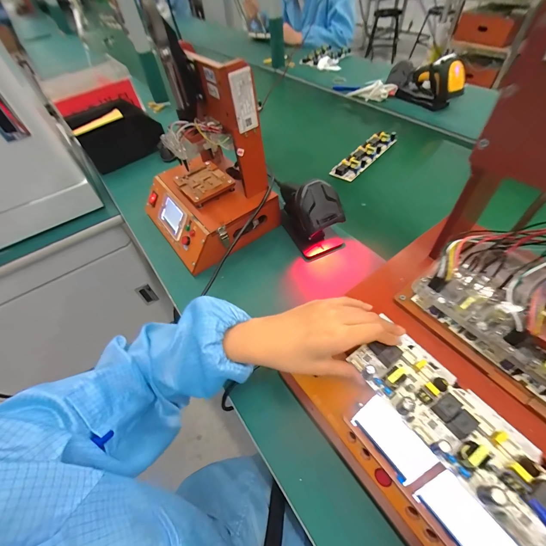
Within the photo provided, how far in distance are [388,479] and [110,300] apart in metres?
0.950

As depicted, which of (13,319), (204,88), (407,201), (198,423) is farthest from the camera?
(198,423)

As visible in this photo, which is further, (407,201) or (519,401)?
(407,201)

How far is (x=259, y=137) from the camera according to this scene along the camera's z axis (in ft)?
1.475

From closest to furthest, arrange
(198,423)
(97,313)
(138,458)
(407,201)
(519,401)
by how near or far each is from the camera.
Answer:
1. (519,401)
2. (138,458)
3. (407,201)
4. (97,313)
5. (198,423)

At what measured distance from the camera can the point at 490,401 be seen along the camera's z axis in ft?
0.873

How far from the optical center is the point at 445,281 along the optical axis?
28.0cm

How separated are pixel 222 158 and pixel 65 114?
0.586 meters

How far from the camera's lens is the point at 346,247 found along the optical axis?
0.512 m

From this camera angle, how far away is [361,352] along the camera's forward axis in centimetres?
30.5

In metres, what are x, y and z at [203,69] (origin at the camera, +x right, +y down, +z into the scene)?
(-0.098, -0.288, 0.387)

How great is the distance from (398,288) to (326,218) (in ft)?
0.549

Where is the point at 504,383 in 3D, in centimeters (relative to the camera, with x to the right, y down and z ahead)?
(22.8, 10.9, 26.9)

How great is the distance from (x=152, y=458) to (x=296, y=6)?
213.5cm

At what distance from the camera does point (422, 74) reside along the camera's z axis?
0.876 meters

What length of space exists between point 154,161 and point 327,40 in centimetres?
118.4

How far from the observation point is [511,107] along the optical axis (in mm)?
209

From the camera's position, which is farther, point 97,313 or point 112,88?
point 97,313

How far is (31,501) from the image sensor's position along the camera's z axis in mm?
170

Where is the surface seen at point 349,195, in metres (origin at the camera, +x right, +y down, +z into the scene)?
(0.173, -0.175, 0.620)

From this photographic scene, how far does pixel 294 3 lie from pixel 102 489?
7.000ft

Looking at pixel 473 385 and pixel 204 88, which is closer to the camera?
pixel 473 385

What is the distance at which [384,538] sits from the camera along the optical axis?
0.381 meters
